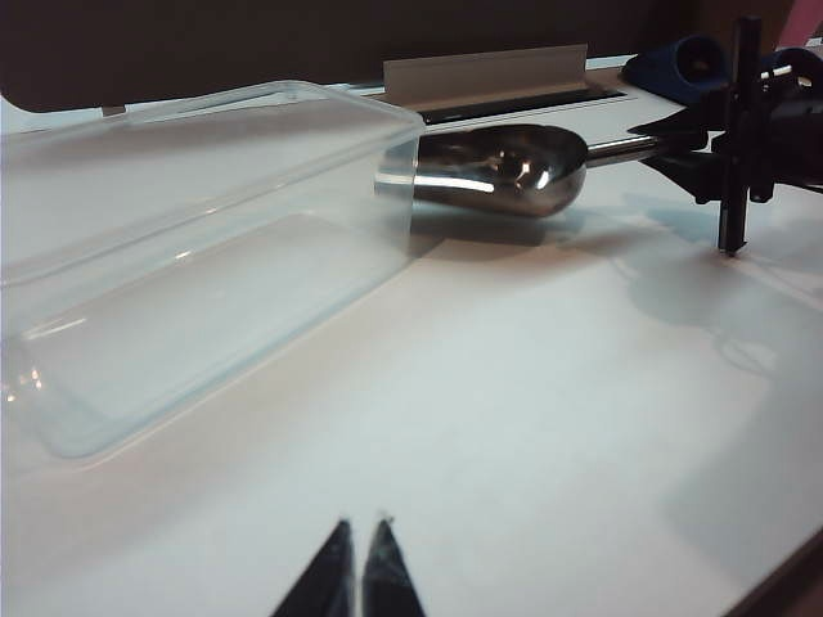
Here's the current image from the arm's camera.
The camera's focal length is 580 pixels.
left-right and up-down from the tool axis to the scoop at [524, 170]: 7.9 cm to the right, then 3.7 cm down.
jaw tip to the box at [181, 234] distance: 20.6 cm.
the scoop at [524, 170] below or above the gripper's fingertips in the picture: Above.
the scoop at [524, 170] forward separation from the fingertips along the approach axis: 35.4 cm.
